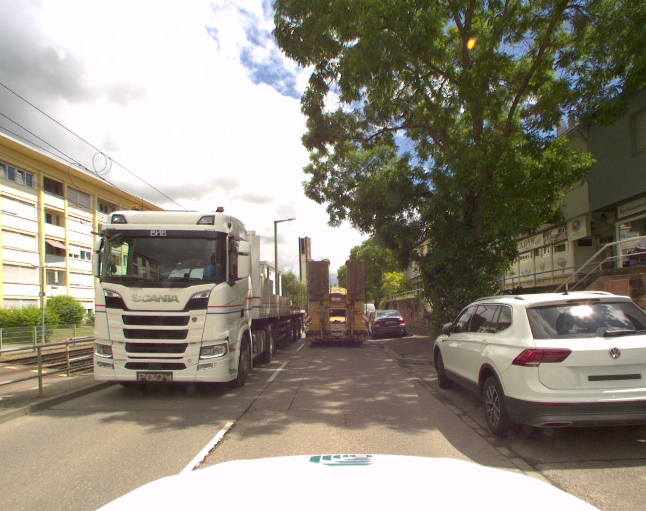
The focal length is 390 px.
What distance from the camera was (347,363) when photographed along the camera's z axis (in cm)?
1062

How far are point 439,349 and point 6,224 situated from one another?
36231 mm

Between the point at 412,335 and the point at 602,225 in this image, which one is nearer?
the point at 602,225

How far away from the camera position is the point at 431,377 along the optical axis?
8111 mm

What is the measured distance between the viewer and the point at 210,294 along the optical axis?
7034mm

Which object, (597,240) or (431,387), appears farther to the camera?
(597,240)

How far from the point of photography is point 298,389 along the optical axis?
7152 millimetres

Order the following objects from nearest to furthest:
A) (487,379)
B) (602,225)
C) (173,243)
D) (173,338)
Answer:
(487,379) < (173,338) < (173,243) < (602,225)

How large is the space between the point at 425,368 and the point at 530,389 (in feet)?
19.5

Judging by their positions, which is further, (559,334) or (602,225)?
(602,225)

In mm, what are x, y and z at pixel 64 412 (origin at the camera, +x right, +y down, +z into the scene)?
(-3919, 2358, 5770)

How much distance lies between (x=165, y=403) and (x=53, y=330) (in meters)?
20.0

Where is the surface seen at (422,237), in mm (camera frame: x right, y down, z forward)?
(3549, -573, 13701)

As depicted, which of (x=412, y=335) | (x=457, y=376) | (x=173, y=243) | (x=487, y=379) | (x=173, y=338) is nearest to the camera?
(x=487, y=379)

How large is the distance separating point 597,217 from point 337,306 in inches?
616

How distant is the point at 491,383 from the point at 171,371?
5.37 m

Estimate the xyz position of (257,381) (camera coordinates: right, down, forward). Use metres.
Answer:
(-1.40, 2.69, 8.18)

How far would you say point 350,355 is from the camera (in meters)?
12.5

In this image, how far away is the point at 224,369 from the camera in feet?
22.6

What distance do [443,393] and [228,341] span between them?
397 cm

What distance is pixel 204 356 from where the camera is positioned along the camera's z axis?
22.6 ft

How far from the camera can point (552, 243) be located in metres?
16.6

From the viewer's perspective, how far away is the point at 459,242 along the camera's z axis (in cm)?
1314
